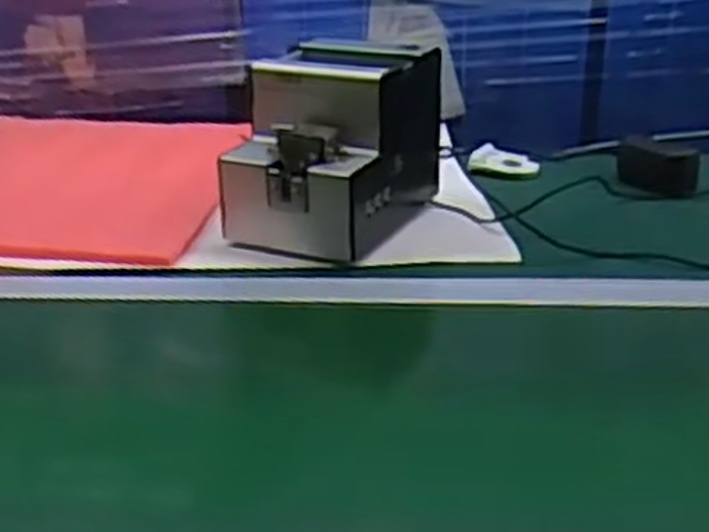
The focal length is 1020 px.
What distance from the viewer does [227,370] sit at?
1.352 m

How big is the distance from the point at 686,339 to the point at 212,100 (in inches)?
24.72

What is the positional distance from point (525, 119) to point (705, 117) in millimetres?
210

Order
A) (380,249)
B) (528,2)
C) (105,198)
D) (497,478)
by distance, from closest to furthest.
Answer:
(380,249), (105,198), (528,2), (497,478)

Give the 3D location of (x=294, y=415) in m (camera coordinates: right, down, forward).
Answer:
(-0.080, 0.200, 1.352)

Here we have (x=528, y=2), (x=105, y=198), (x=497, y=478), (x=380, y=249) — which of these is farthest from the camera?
(x=497, y=478)

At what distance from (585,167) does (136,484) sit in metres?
0.745

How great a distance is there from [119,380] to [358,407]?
1.066 ft

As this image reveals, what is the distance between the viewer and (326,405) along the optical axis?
1.344 m

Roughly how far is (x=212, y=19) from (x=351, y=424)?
1.792 ft

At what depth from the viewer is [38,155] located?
1.078 metres

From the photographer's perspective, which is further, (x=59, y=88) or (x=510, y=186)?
(x=59, y=88)

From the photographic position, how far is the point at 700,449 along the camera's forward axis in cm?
118.8

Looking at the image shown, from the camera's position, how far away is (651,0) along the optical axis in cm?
115.5

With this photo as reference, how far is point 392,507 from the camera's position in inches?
52.22

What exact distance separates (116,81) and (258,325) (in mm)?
369

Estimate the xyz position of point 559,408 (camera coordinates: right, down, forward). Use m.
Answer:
(0.253, 0.176, 1.266)

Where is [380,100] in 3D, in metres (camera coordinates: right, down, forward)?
(0.021, -0.133, 0.812)

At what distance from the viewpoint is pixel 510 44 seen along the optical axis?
1.187 m

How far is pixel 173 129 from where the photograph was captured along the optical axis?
3.755ft

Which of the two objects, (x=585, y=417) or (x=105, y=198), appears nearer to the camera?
(x=105, y=198)

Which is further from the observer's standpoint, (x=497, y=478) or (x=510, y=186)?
(x=497, y=478)

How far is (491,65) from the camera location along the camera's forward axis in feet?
3.922
